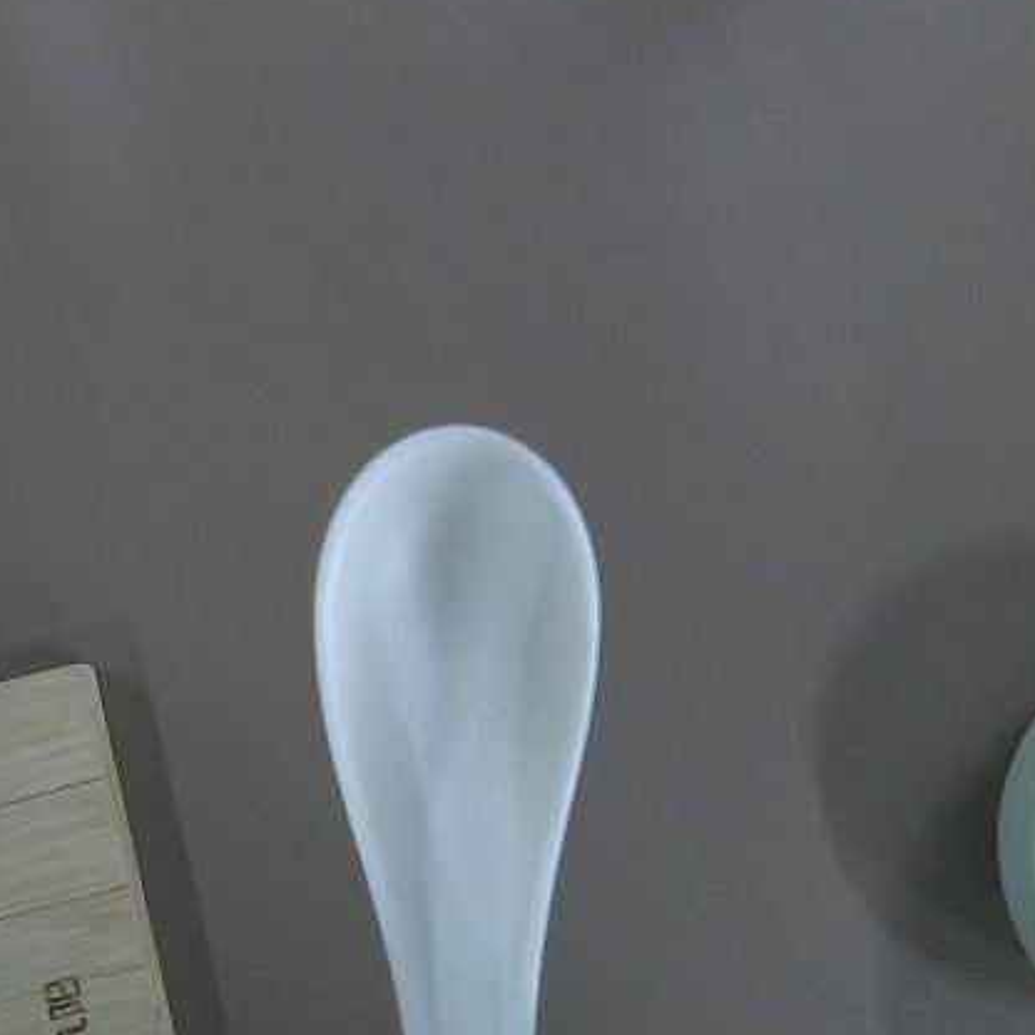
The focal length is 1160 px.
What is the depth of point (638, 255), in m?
0.366
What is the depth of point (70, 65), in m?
0.364
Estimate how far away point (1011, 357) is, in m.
0.369
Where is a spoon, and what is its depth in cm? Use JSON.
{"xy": [456, 573], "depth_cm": 21.3}
